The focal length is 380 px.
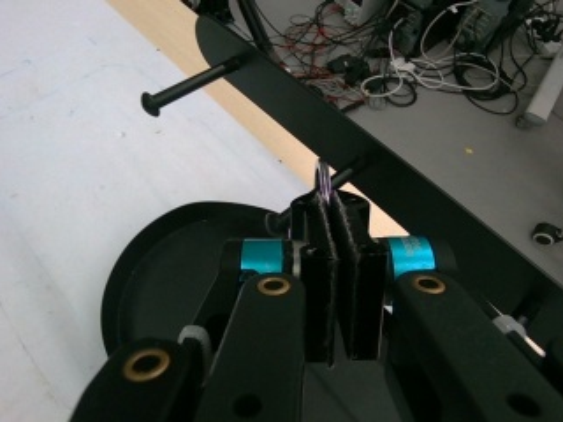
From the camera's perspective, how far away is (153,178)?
0.337 metres

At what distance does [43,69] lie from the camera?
39.5 cm

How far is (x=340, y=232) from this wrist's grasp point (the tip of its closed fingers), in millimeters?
23

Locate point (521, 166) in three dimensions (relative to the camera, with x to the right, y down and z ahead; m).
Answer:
(0.812, -0.152, 1.274)

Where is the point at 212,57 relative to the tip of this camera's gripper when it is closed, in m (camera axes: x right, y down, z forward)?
(-0.040, -0.072, 0.049)

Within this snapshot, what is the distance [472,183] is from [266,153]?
42.42 inches

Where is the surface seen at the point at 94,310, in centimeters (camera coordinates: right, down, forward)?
(-13.6, 7.2, 27.8)

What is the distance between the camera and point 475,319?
6.0cm

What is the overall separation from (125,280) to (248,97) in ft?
0.606

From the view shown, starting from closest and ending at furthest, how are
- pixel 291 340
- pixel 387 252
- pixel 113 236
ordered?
1. pixel 291 340
2. pixel 387 252
3. pixel 113 236

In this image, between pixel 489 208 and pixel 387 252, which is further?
pixel 489 208

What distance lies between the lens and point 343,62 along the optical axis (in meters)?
1.416

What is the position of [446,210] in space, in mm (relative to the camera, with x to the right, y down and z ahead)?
(50, 0, 116)

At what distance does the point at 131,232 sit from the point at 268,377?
11.31 inches

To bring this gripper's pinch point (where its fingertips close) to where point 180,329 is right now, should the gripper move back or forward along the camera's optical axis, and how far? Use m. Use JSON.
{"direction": "forward", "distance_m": 0.163}

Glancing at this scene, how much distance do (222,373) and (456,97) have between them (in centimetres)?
157.6

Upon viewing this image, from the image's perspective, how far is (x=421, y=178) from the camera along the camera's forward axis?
0.116m

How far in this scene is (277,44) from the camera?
147.9 centimetres

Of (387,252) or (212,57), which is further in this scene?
(212,57)

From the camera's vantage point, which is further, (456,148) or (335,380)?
(456,148)

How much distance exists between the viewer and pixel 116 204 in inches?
12.70

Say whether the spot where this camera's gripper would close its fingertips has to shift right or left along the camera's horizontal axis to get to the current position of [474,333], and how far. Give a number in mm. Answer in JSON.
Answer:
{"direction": "right", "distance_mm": 18}

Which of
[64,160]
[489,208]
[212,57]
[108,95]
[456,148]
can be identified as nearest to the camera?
[212,57]

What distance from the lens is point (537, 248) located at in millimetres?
1128

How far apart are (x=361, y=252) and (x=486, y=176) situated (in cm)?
134.6

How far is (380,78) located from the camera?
4.594 feet

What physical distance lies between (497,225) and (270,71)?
1.222 metres
